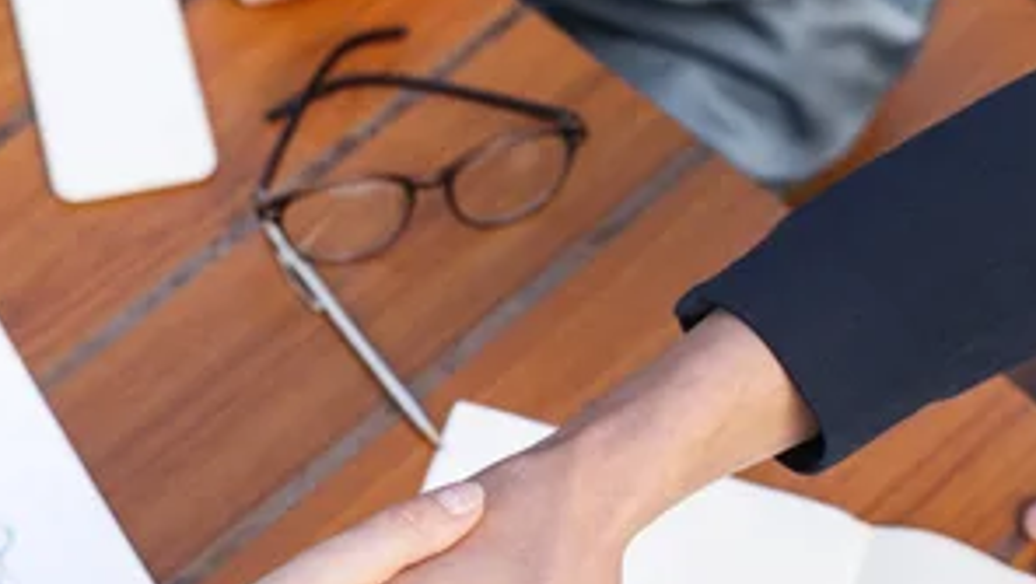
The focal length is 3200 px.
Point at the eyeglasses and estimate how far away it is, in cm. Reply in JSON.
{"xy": [397, 197], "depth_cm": 128.4}
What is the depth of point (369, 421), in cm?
124.3
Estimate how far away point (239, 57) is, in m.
1.314
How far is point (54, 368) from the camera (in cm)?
125.4
